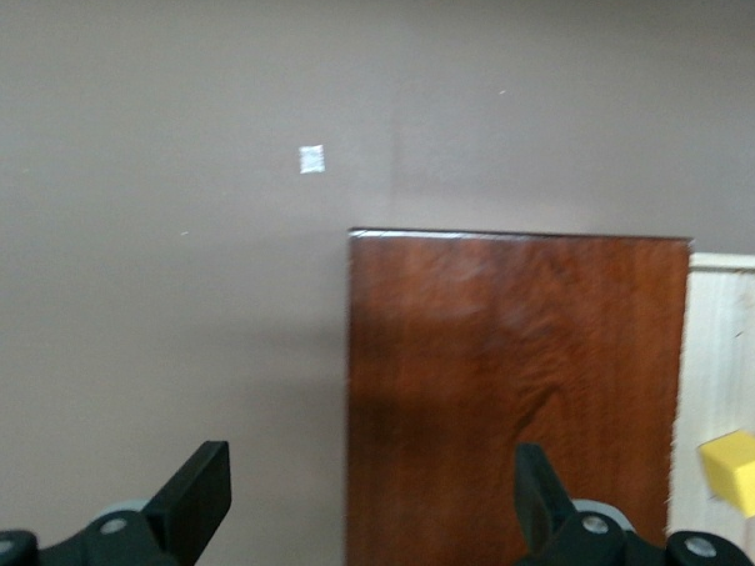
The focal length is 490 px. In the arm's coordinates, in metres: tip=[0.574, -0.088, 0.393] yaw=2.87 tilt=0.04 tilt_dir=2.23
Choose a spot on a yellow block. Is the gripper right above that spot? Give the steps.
Yellow block: at (745, 466)
Going straight down, the gripper lands at: (380, 327)
Gap right in the picture ≈ 0.328 m
Gap up in the picture ≈ -0.154 m
Picture right, in the arm's axes = (cos(yaw), sin(yaw)) = (cos(2.87), sin(2.87)) = (-0.963, 0.268)
Picture up, in the arm's axes = (-sin(yaw), cos(yaw)) = (-0.268, -0.963)
Move = gap right × picture right + gap up × picture up = 0.328 × (-0.963, 0.268) + (-0.154) × (-0.268, -0.963) = (-0.275, 0.236) m
New position = tip + move = (0.574, -0.088) + (-0.275, 0.236) = (0.299, 0.148) m
Distance to move = √((-0.275)² + 0.236²) = 0.362 m
Lined up (within 0.02 m)? 0.362 ≥ 0.02, so no
